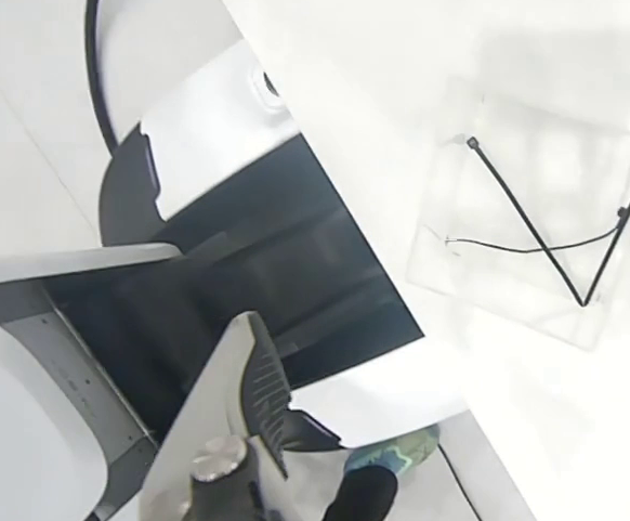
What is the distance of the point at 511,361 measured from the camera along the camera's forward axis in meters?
0.249

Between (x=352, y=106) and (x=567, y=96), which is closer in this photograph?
(x=567, y=96)

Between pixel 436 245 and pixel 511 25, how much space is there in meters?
0.112

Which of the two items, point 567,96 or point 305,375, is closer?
point 567,96

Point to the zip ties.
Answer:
(527,222)

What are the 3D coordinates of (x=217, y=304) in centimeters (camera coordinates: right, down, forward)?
(-11.0, 5.8, 70.4)

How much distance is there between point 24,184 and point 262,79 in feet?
3.697

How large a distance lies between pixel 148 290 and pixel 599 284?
578mm

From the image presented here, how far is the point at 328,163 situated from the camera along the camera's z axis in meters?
0.277

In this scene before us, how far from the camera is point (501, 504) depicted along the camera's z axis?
107.9 cm

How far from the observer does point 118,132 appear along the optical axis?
4.461ft

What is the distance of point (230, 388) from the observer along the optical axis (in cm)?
10.5

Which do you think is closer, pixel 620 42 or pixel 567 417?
pixel 620 42

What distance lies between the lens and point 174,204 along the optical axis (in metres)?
0.793

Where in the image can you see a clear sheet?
(462,199)

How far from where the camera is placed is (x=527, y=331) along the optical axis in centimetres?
23.8

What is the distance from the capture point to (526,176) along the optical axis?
0.216 meters

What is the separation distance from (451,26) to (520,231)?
3.96 inches

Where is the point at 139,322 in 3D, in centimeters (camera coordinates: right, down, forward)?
(-18.8, 7.5, 68.4)
